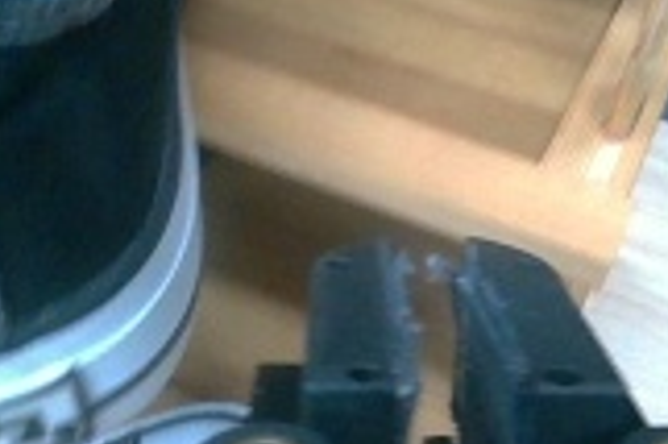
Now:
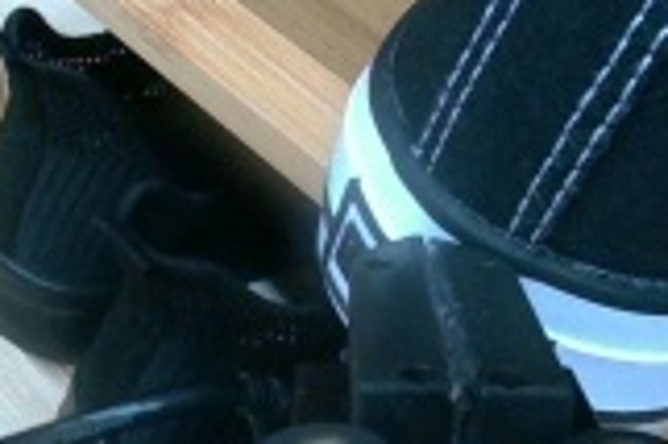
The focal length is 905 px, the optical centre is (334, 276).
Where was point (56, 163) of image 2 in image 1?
out of view
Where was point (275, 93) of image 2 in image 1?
out of view
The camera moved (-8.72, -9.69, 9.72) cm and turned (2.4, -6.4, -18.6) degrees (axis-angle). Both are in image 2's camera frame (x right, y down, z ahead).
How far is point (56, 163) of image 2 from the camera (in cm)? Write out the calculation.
Same point in image 1: out of view, so can't triangulate
Depth ≈ 27.7 cm
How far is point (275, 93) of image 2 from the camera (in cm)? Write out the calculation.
Same point in image 1: out of view, so can't triangulate
Depth ≈ 16.7 cm
